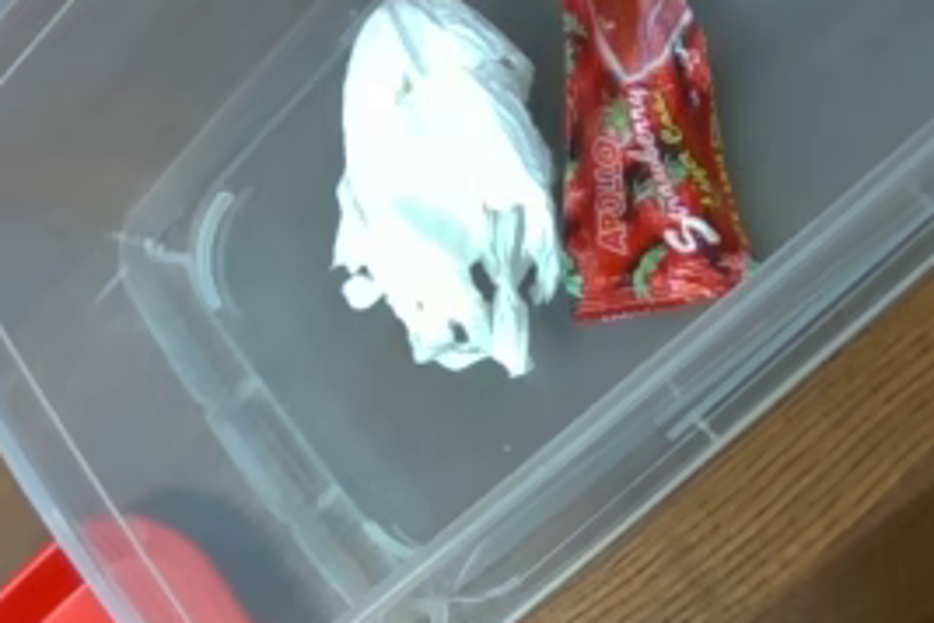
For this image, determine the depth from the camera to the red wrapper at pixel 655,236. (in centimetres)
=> 31.1
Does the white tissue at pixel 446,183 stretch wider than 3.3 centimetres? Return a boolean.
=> True
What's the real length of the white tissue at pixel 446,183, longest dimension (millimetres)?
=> 101
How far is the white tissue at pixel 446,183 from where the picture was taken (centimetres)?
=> 32.0
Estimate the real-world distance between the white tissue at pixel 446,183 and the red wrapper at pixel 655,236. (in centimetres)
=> 6.2
